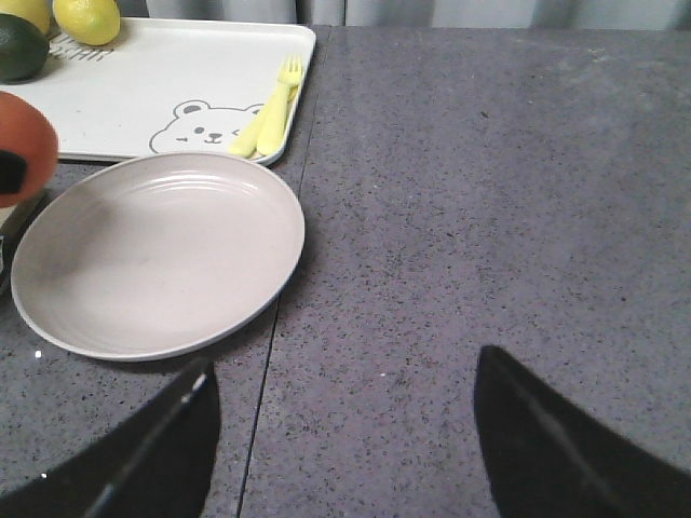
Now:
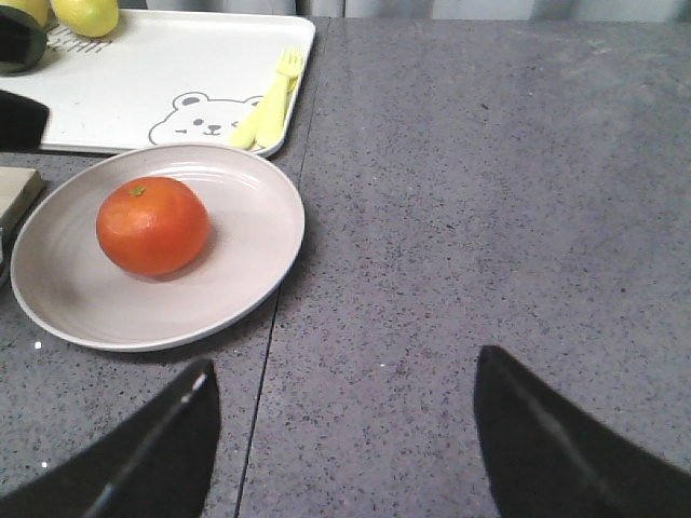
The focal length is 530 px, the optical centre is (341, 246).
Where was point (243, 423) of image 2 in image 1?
[243, 433]
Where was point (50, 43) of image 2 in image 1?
[52, 51]
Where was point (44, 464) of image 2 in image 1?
[44, 475]
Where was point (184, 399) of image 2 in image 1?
on the gripper
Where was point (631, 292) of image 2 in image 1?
[631, 302]
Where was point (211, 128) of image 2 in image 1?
[211, 137]
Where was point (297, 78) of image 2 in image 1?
[297, 86]
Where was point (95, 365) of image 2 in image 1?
[95, 374]
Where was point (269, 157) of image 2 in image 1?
[269, 165]
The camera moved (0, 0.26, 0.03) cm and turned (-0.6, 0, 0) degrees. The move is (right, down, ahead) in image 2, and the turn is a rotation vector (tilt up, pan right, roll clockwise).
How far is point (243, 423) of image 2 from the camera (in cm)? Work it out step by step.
Match in image 1: (243, 433)
Lens distortion: small
Without the rotation = (243, 433) rotated by (0.6, 0, 0) degrees = (243, 427)
Disparity in y = 427 - 423 = 4 px, too small to triangulate
Estimated depth ~ 30.3 cm
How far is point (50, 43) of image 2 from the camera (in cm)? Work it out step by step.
Match in image 1: (52, 51)
Lens distortion: small
Without the rotation = (52, 51) rotated by (0.6, 0, 0) degrees = (51, 45)
Disparity in y = 45 - 43 = 2 px, too small to triangulate
Estimated depth ~ 61.8 cm
